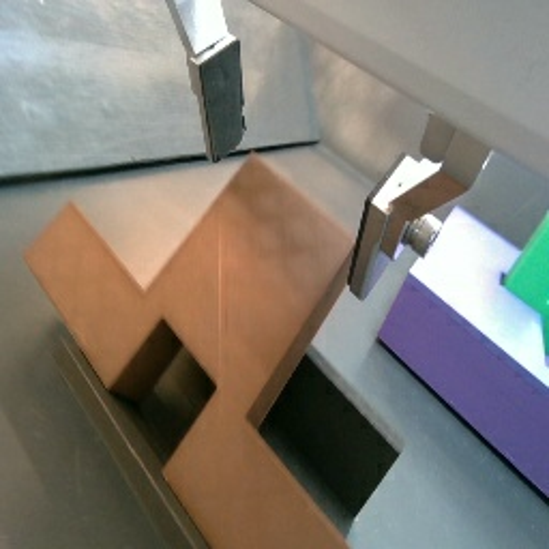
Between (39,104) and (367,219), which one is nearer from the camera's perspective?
(367,219)

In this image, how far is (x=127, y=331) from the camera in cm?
13.8

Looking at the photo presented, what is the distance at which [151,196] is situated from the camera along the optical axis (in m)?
0.29

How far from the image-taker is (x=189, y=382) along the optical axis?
176 millimetres

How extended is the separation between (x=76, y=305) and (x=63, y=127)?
0.543 feet

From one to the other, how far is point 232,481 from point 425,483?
0.464ft

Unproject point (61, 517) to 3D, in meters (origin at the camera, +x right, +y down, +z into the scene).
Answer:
(-0.079, 0.070, 0.126)

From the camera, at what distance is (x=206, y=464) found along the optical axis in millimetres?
118

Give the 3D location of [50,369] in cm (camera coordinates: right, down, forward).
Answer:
(-10.6, 3.5, 16.1)

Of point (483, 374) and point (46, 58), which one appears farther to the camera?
point (46, 58)

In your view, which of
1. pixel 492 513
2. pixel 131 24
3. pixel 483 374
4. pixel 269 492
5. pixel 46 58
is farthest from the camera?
pixel 131 24

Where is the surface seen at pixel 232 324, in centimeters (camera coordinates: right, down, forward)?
(-1.4, 1.5, 13.3)

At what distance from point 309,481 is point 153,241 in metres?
0.17

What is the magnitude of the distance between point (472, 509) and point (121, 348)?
0.689ft

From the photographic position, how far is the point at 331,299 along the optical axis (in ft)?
0.50

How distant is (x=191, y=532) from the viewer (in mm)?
106

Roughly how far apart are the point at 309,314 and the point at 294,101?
1.470 feet

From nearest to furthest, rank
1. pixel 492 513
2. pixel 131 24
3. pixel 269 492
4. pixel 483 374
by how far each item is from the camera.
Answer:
pixel 269 492 < pixel 492 513 < pixel 483 374 < pixel 131 24

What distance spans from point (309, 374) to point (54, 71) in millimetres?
261

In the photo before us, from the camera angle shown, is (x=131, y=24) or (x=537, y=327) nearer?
(x=537, y=327)

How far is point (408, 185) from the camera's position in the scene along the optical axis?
106mm

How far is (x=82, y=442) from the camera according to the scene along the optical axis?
0.478 feet

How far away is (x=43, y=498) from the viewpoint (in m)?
0.13
